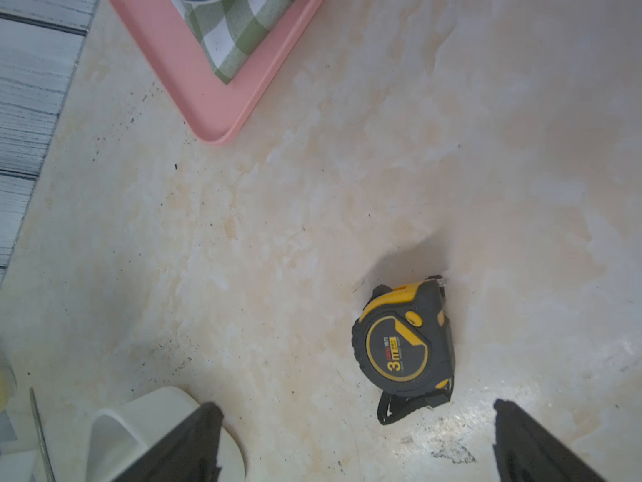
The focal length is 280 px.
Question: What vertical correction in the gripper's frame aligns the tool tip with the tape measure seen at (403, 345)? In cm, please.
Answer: Go 3.6 cm down.

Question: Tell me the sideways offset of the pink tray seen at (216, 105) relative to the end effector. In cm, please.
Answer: About 12.6 cm to the left.

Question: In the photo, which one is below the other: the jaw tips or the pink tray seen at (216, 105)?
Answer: In the photo, the jaw tips are below the pink tray seen at (216, 105).

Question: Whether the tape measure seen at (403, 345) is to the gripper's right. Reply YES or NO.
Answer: YES.

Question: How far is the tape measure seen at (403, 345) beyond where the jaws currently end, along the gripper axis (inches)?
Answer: Around 2.5 in forward.

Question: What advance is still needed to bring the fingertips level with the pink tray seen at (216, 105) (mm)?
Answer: About 205 mm along the axis.

